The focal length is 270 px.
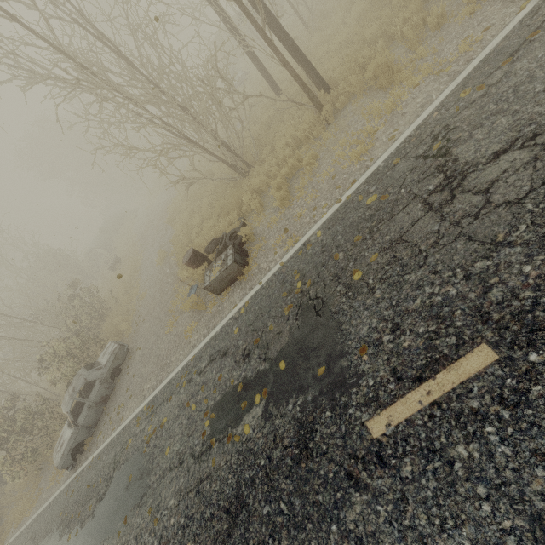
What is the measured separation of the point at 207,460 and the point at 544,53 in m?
7.87

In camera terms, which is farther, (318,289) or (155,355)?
(155,355)

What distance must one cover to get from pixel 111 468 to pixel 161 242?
466 inches

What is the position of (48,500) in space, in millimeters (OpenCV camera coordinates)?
(-7958, 8079, 9664)

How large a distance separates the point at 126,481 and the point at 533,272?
845 cm

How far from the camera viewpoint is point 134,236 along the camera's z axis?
23.7m

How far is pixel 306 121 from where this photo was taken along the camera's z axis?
7.74 metres

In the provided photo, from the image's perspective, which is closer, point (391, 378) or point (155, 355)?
point (391, 378)

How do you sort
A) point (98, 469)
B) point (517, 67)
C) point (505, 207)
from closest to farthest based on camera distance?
point (505, 207) → point (517, 67) → point (98, 469)

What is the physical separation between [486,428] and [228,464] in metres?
3.61

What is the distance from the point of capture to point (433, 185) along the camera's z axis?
13.0 feet

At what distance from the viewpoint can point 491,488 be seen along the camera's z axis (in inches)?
87.3

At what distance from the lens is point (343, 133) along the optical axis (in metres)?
6.81

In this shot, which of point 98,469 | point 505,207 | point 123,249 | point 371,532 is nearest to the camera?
point 371,532

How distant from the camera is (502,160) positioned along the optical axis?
3371 mm

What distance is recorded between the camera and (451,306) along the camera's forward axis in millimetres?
3025

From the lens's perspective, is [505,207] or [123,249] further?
[123,249]

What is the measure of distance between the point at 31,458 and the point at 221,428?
41.7ft

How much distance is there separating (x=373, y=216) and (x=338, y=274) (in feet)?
3.72

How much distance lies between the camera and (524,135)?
3.32 meters

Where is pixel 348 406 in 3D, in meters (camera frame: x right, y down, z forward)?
(0.94, 1.65, 3.35)

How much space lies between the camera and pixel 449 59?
201 inches
